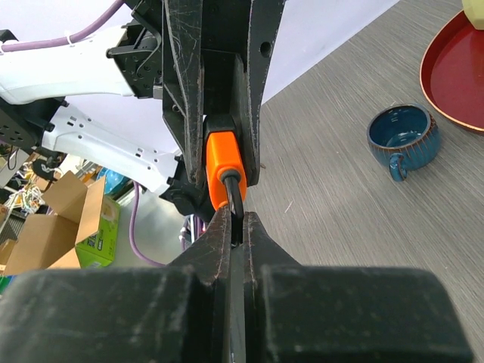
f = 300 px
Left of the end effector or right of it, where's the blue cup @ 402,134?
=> Right
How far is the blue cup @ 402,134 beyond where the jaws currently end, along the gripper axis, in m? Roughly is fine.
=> Approx. 0.25 metres
